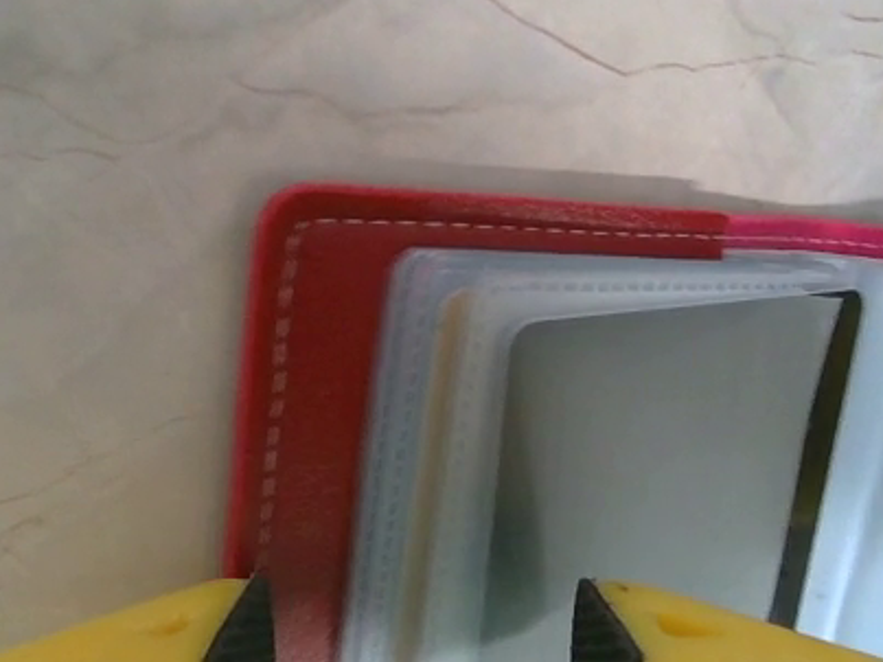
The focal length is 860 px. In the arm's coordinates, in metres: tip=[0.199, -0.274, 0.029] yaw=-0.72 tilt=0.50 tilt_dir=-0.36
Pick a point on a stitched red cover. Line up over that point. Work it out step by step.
Stitched red cover: at (303, 430)
Spot straight below the gripper: (406, 604)
Gap right in the picture ~ -0.009 m
Gap up in the picture ~ 0.021 m
Picture right, in the arm's axes = (cos(yaw), sin(yaw)) = (cos(-0.72), sin(-0.72)) = (0.752, -0.659)
Picture up, in the arm's axes = (-sin(yaw), cos(yaw)) = (0.659, 0.752)
Move = gap right * picture right + gap up * picture up = -0.009 * (0.752, -0.659) + 0.021 * (0.659, 0.752) = (0.007, 0.022) m
Goal = tip + move = (0.199, -0.274) + (0.007, 0.022) = (0.206, -0.252) m
Distance to move = sqrt(0.007**2 + 0.022**2) = 0.023 m
Lined up already (within 0.02 m)? 0.023 >= 0.02, so no
